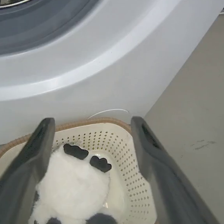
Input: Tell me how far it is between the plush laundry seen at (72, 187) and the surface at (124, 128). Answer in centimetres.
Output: I get 15.6 centimetres.
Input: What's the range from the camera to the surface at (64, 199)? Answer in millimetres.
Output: About 352 millimetres.
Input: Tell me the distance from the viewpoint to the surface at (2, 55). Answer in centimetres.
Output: About 24.8 centimetres.
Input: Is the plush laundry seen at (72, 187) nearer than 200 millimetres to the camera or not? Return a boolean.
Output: False
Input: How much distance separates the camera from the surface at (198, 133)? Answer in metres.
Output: I'd say 0.617 metres.
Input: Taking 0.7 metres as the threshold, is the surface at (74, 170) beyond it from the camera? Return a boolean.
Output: False
